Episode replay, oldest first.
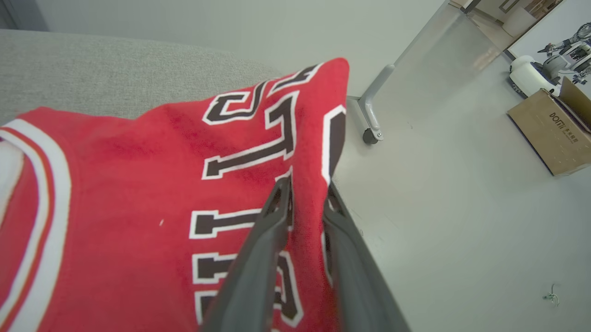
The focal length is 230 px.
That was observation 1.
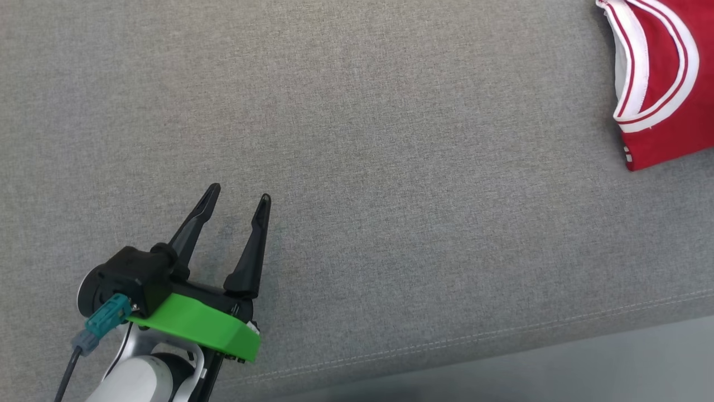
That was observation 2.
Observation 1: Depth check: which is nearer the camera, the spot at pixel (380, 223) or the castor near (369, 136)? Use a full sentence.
Between the spot at pixel (380, 223) and the castor near (369, 136), the one closer to the camera is the spot at pixel (380, 223).
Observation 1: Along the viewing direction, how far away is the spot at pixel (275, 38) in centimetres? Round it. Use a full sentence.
From the lens, the spot at pixel (275, 38) is about 62 cm away.
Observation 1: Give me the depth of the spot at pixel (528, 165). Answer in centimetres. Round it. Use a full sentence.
Seen from the camera, the spot at pixel (528, 165) lies at a depth of 129 cm.
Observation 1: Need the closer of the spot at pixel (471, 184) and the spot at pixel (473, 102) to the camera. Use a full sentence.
Checking the spot at pixel (471, 184) against the spot at pixel (473, 102), the one with less depth is the spot at pixel (471, 184).
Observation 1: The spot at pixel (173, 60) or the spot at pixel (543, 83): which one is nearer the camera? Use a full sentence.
Between the spot at pixel (173, 60) and the spot at pixel (543, 83), the lens is nearest to the spot at pixel (173, 60).
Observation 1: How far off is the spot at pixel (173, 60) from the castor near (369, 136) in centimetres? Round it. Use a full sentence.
The real-world distance between the castor near (369, 136) and the spot at pixel (173, 60) is approximately 77 cm.
